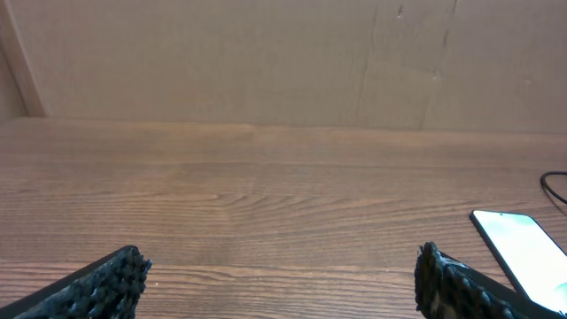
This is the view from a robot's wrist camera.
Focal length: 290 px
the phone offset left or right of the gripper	right: 10.7 in
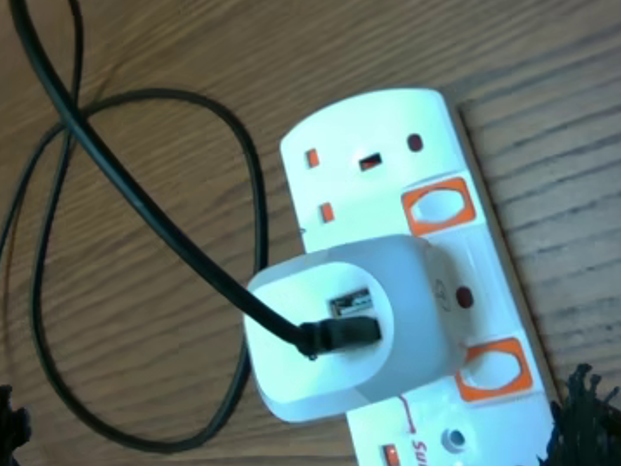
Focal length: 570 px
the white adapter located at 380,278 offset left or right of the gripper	right: 1.1 in
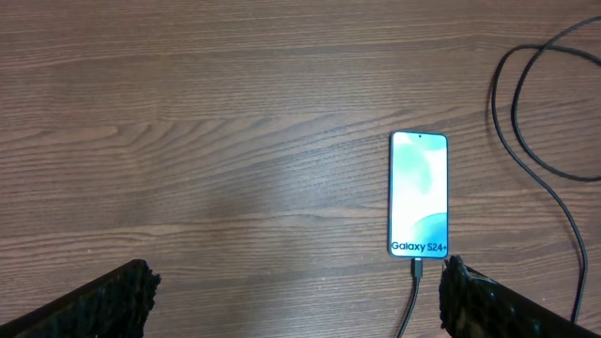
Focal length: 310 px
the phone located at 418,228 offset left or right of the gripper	right: 5.7 in
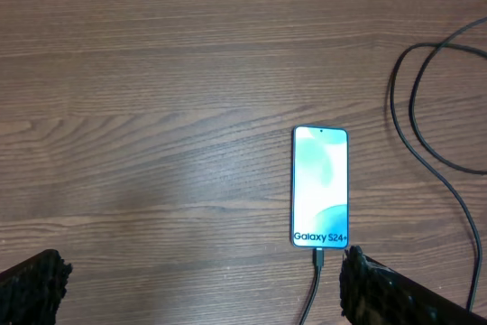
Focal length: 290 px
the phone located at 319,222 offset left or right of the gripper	right: 5.7 in
